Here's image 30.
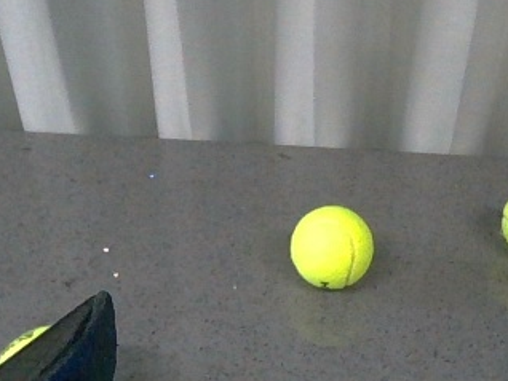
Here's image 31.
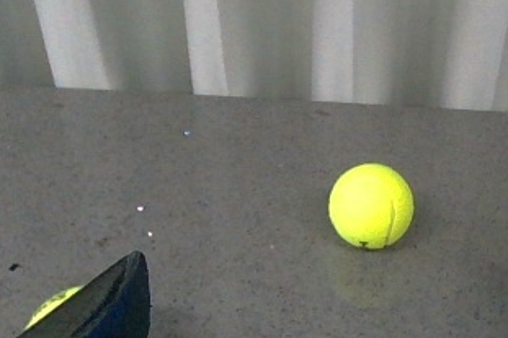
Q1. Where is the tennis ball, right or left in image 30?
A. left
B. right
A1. B

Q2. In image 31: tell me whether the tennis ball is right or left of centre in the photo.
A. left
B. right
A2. B

